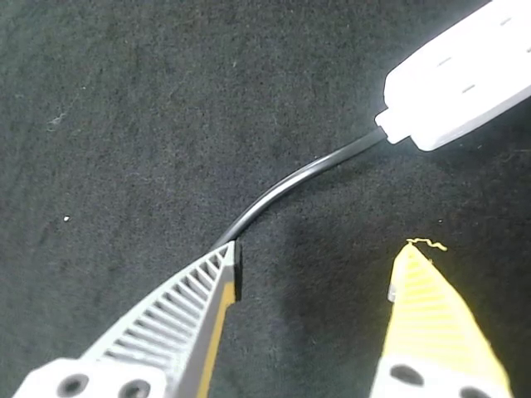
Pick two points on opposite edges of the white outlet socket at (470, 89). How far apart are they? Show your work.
Physical size: about 3.1 cm
Opposite edges: (437, 36), (490, 119)
Size in pixels = sqrt((490 - 437)^2 + (119 - 36)^2) = 98 px
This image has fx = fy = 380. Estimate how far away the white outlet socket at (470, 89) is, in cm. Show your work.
Depth = focal length * physical size / size in pixels = 380 * 3.1 / 98 = 12.0 cm
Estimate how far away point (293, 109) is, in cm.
15.3
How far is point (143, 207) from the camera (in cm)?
16.4
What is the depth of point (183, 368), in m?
0.077
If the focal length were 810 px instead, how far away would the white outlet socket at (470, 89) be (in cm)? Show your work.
Depth = focal length * physical size / size in pixels = 810 * 3.1 / 98 = 25.6 cm
